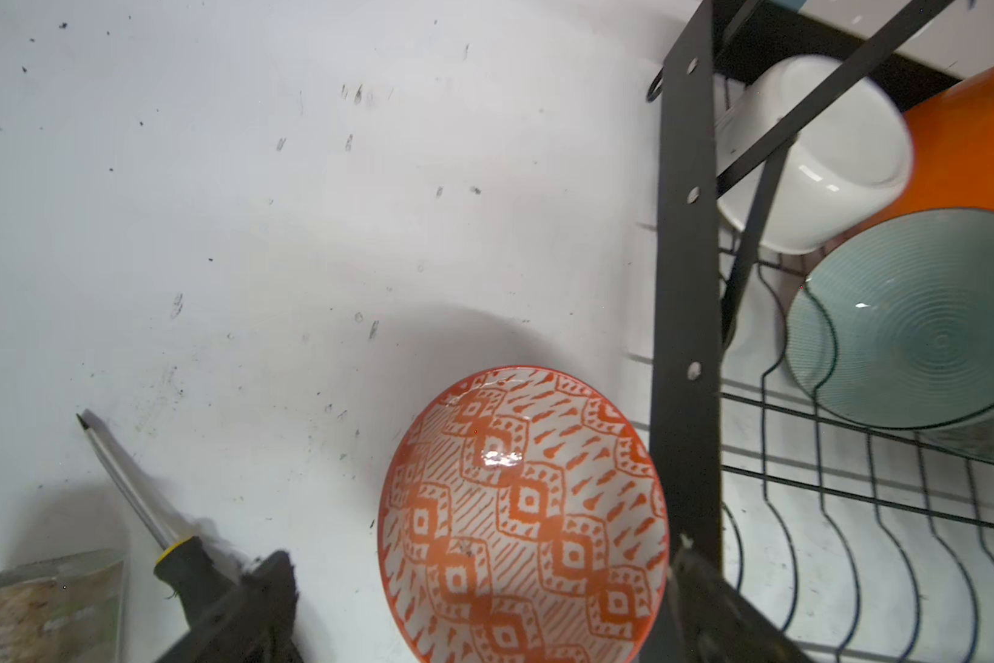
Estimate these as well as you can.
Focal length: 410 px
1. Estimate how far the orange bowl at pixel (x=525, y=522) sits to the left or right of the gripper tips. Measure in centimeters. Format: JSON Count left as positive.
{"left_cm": -2.4}
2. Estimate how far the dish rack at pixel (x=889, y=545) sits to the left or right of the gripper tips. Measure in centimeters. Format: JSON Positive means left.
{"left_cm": -24.5}
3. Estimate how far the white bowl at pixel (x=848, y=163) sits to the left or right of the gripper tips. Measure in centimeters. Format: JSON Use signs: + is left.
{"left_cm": -21.0}
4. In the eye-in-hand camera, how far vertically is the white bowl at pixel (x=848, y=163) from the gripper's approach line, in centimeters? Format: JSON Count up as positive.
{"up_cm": 6.5}
